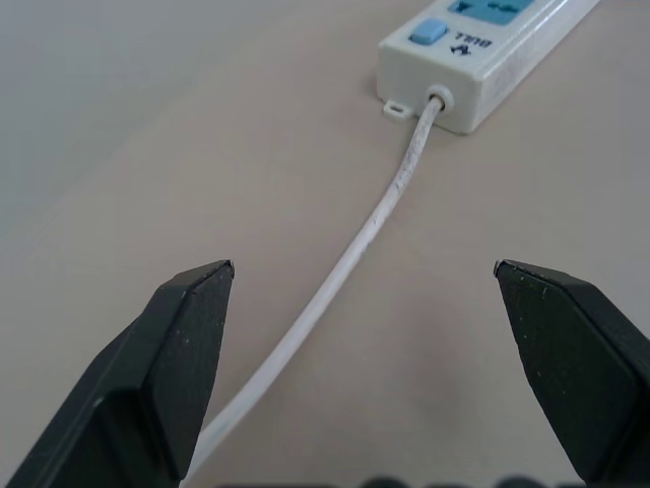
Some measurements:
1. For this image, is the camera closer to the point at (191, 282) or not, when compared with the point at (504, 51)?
yes
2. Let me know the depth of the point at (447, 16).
0.205 metres
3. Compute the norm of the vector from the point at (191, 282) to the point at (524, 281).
0.072 metres
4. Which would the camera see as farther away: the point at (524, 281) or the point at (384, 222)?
the point at (384, 222)
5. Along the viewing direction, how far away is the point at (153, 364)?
0.060 metres
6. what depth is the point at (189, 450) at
0.072 metres
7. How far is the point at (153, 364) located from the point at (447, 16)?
0.218 metres
